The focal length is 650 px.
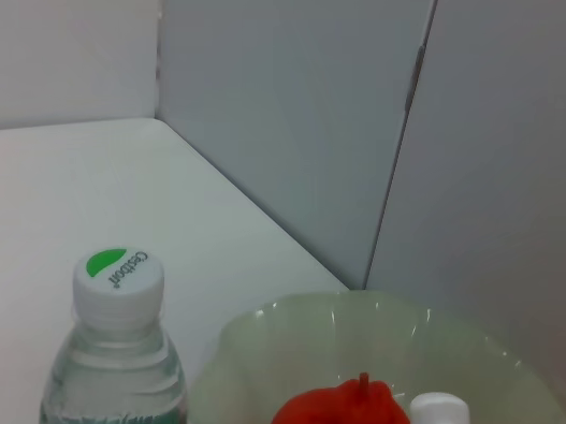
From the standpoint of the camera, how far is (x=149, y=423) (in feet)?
0.82

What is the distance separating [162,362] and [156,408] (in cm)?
1.7

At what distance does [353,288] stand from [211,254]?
0.416 feet

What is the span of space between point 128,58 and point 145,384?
58.3 centimetres

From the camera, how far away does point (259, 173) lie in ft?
2.13

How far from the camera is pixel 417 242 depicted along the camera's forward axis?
1.585 ft

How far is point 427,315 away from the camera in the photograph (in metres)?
0.45

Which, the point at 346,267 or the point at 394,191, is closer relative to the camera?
the point at 394,191

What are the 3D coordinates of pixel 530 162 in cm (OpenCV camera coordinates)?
(14.7, -2.9, 39.0)

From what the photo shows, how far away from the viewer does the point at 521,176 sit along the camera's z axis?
0.40 meters

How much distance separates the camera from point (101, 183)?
64.8cm

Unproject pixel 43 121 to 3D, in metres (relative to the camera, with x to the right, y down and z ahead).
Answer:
(-0.274, -0.103, 0.747)

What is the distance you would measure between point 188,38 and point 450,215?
0.40 metres

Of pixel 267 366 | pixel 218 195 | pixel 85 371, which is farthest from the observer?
pixel 218 195

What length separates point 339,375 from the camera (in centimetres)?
44.3

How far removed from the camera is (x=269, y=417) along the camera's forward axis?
39.9 centimetres

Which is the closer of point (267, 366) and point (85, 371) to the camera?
point (85, 371)

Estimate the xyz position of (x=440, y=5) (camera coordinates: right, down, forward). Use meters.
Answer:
(0.102, -0.134, 0.424)

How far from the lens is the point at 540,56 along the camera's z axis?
37.2 cm

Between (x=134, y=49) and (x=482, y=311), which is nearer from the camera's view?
(x=482, y=311)

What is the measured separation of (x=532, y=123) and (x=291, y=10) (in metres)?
0.25

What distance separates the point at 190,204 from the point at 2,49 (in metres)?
0.27

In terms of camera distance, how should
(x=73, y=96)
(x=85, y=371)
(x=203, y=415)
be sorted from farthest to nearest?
(x=73, y=96) > (x=203, y=415) > (x=85, y=371)
